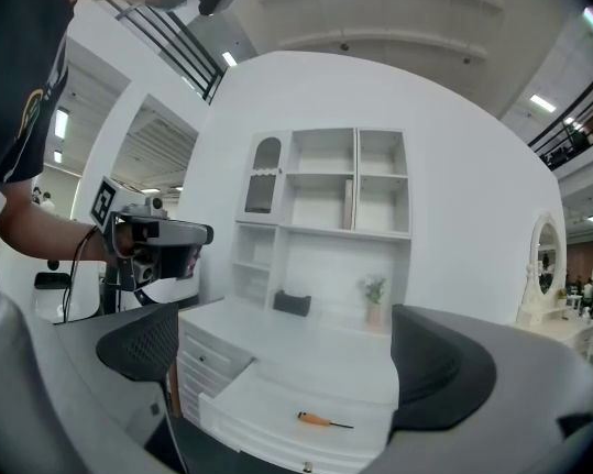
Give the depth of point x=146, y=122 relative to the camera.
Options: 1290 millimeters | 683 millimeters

1290 millimeters

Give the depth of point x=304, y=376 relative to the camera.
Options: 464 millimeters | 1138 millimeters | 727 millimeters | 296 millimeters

464 millimeters

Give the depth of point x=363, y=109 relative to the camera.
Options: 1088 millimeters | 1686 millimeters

1088 millimeters

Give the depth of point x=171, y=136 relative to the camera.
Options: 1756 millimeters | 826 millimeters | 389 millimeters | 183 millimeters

1756 millimeters

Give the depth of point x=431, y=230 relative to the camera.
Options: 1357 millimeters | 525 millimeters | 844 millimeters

844 millimeters

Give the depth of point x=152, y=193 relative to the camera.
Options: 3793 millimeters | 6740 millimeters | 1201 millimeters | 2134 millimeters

3793 millimeters

